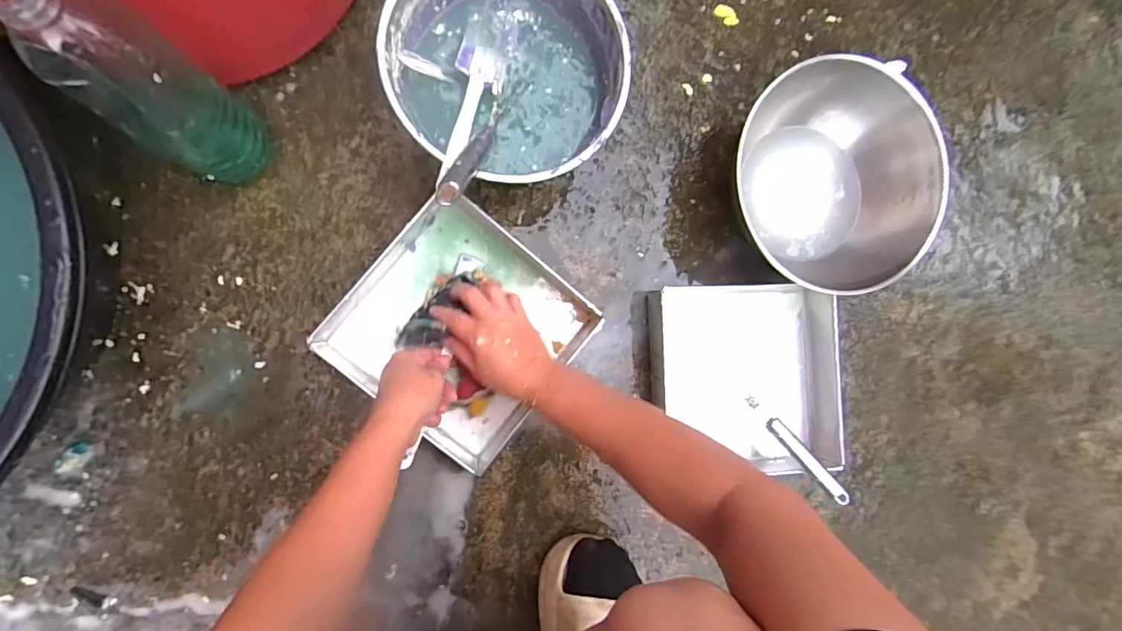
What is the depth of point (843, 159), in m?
0.47
